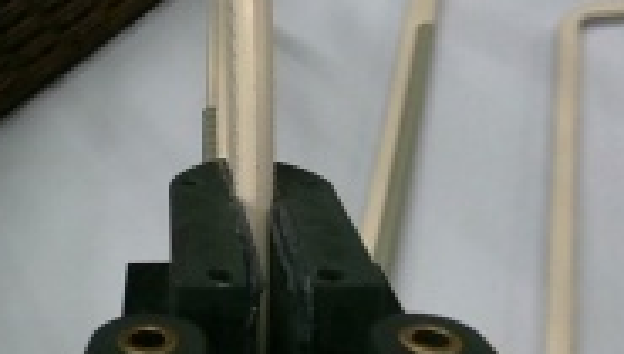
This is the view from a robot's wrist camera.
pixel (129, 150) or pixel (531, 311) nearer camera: Pixel (531, 311)
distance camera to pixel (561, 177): 24 cm
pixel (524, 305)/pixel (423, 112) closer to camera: Pixel (524, 305)
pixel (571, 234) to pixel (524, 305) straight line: 3 cm
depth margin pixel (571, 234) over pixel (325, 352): 15 cm
